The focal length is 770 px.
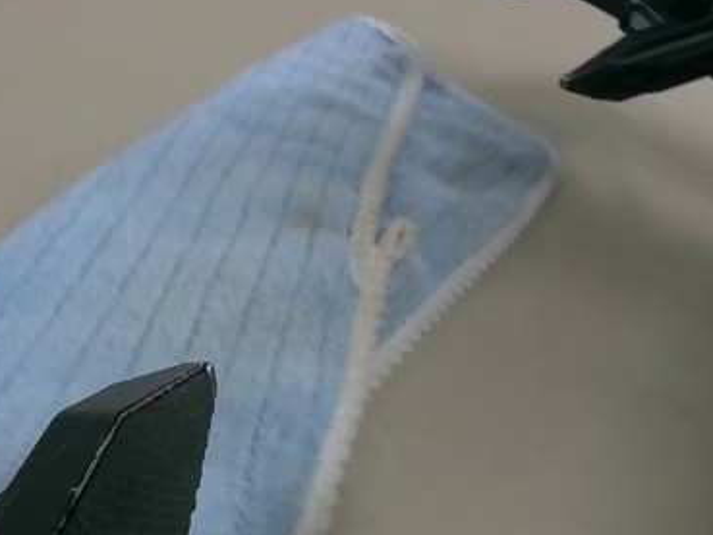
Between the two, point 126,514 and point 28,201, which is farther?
point 28,201

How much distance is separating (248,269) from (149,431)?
0.162 m

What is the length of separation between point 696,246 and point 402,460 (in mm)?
207

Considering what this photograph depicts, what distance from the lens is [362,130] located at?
1.126ft

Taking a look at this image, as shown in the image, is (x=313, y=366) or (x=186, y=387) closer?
(x=186, y=387)

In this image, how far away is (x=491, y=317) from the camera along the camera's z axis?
259mm

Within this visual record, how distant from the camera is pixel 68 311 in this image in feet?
0.687

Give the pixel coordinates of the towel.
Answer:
(169, 356)

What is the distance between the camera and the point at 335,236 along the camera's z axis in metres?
0.272

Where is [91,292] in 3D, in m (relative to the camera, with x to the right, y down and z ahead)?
(-0.074, 0.007, 0.218)

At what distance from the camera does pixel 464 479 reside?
0.201 metres

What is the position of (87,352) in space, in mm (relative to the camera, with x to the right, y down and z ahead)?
(-69, 22, 199)

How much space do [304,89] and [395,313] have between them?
0.155 meters

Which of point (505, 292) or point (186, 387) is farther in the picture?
point (505, 292)

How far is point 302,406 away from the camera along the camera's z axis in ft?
0.671

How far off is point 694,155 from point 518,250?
0.193m

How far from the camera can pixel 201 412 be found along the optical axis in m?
0.099

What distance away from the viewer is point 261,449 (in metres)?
0.190
